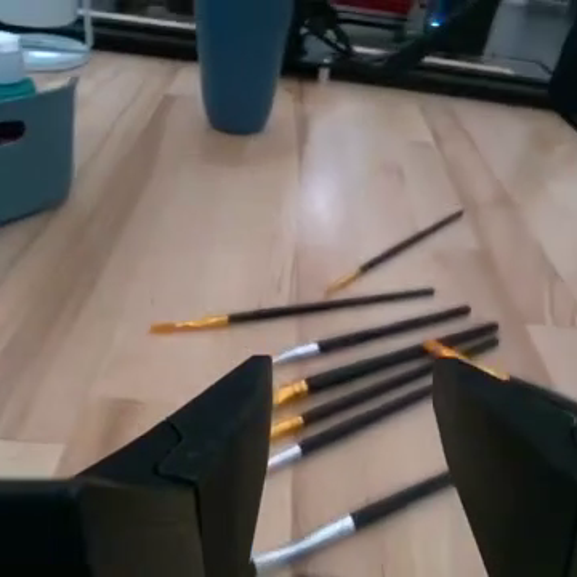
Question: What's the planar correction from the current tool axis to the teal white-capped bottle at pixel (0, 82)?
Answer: 7 in left, 3 in up.

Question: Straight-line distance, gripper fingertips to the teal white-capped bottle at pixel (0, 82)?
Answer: 11 in.

